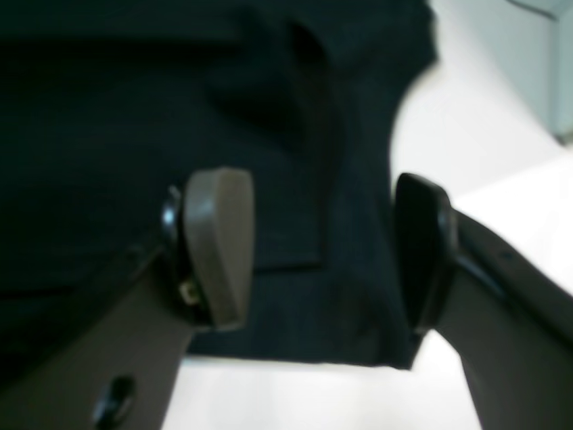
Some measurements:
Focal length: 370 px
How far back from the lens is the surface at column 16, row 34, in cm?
I'd estimate 18.8 cm.
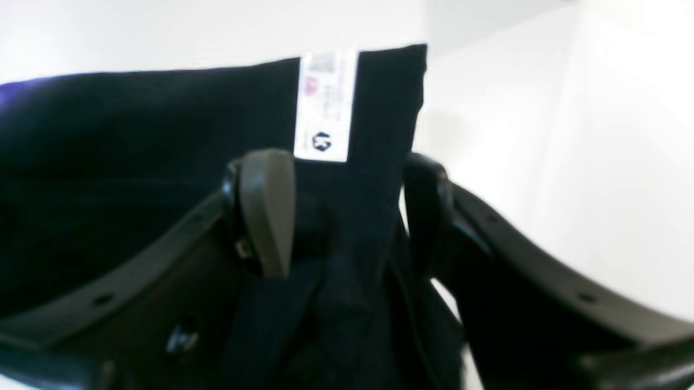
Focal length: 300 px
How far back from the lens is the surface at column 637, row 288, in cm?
I'd estimate 22.0 cm.
